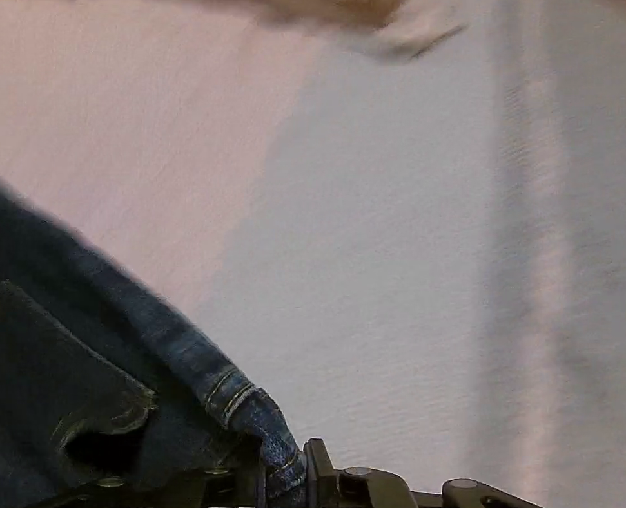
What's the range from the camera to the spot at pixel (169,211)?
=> 37.0 cm.
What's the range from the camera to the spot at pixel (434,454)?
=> 30.4 cm.
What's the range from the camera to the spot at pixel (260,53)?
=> 49.8 cm.
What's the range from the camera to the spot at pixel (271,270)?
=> 35.7 cm.
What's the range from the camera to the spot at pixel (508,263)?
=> 40.1 cm.
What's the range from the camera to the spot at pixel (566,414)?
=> 33.5 cm.
